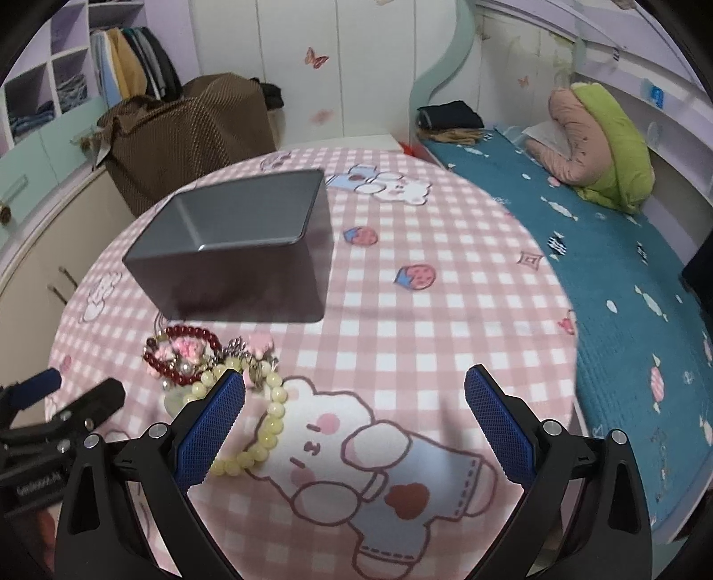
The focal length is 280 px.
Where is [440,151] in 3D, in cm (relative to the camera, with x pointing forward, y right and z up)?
(109.7, 40.9, 66.8)

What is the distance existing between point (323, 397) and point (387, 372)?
4.0 cm

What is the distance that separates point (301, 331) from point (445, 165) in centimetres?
111.4

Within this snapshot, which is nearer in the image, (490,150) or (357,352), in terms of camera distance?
(357,352)

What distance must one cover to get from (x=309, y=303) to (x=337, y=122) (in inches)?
60.07

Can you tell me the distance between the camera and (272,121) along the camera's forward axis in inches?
50.16

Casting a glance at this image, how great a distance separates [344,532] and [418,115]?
1.57 metres

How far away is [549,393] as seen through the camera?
0.13 meters

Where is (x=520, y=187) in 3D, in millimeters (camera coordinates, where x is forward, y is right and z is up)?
(876, 666, 431)

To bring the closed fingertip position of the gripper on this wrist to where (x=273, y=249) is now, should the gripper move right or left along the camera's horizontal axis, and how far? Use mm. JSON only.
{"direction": "left", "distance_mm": 43}

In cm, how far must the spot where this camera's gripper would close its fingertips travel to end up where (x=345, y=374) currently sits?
3.4

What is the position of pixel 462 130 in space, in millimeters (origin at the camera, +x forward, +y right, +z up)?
(1130, 563, 841)

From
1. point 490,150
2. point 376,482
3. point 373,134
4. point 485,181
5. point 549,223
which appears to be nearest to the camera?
point 376,482

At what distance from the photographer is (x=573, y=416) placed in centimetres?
12.1

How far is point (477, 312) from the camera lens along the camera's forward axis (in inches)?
7.15

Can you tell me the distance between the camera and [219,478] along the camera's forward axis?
119 mm

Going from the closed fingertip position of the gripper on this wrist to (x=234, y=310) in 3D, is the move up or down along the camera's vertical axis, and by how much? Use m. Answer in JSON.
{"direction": "up", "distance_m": 0.027}

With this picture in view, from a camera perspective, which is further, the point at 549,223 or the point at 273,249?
the point at 549,223

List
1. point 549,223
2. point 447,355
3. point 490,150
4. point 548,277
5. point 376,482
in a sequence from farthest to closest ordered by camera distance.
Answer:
point 490,150, point 549,223, point 548,277, point 447,355, point 376,482

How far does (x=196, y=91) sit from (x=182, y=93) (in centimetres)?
18.4

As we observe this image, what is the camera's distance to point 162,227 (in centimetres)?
19.3

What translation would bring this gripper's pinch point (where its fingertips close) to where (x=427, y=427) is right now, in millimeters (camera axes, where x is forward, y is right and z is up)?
(6, 41, -35)

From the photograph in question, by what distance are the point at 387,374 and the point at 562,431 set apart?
110mm

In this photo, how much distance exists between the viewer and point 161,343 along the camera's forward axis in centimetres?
18.0

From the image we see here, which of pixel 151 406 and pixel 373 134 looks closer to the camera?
pixel 151 406

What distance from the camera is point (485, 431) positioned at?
0.09m

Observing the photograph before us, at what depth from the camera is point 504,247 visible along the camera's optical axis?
225mm
